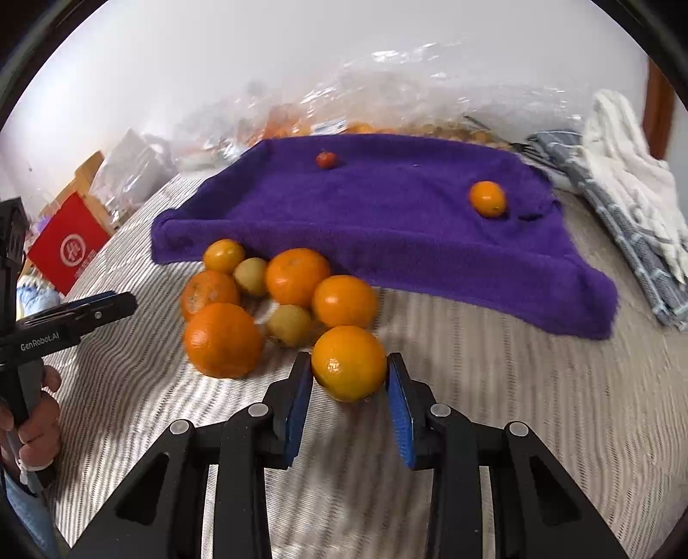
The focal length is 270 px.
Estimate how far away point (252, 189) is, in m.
0.278
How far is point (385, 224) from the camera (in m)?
0.205
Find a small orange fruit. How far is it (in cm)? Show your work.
Pixel: (342, 301)
Opposite edges: (312, 300), (377, 302)
Size in the image = √((377 - 312)² + (302 - 300)²) = 65 px
Actual size ≈ 3.4 cm
Distance from the camera = focal length × actual size / size in the image = 270 × 3.4 / 65 = 14.1 cm
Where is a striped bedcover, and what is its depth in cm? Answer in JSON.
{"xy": [500, 361], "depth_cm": 12.6}
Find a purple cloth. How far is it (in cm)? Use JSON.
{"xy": [392, 218], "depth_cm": 20.9}
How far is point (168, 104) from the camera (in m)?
0.403
